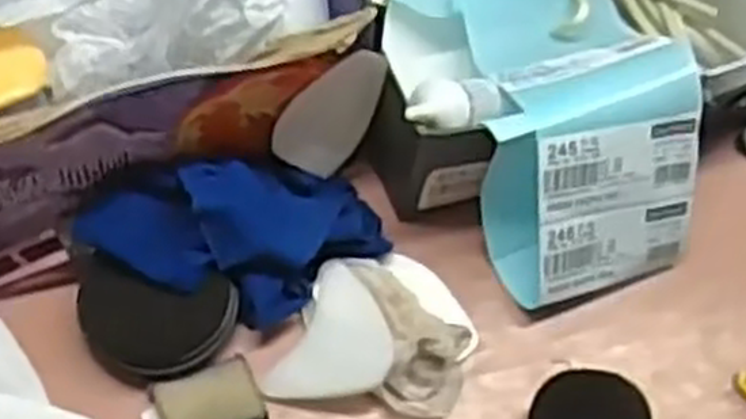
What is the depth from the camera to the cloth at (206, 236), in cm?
62.9
